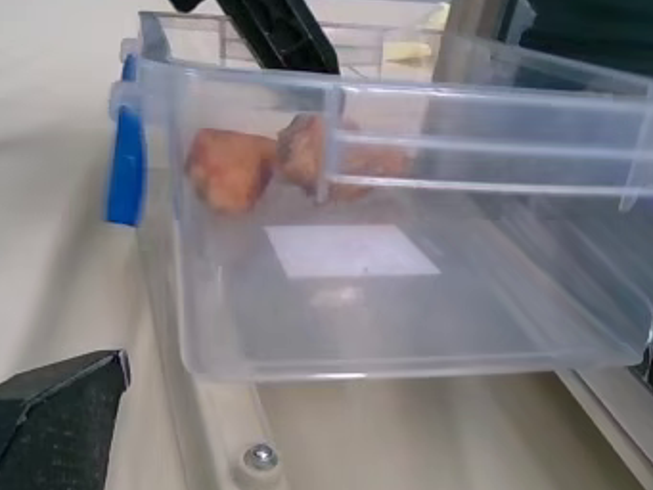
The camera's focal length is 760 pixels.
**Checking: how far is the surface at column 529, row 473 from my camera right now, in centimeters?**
25.3 cm

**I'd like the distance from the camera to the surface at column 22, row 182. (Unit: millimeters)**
383 mm

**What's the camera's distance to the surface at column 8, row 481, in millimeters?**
67 mm

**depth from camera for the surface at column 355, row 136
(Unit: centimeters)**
16.4 cm

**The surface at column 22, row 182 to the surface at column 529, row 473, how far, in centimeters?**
27.8 cm

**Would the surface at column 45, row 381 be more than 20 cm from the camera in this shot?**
No

